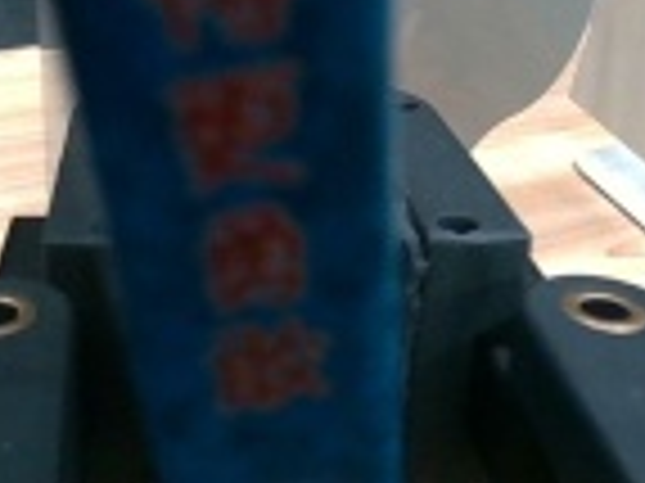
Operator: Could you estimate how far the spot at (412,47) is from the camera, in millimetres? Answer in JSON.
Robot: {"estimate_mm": 255}
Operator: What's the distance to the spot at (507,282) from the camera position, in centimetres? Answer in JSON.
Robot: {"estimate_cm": 8.8}
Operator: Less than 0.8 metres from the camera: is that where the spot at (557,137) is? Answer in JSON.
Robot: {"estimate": true}
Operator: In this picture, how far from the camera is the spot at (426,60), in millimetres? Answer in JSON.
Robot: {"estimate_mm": 250}
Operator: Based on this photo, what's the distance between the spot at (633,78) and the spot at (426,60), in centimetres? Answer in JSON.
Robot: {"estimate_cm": 9.7}
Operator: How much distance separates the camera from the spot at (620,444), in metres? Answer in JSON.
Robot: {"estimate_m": 0.067}
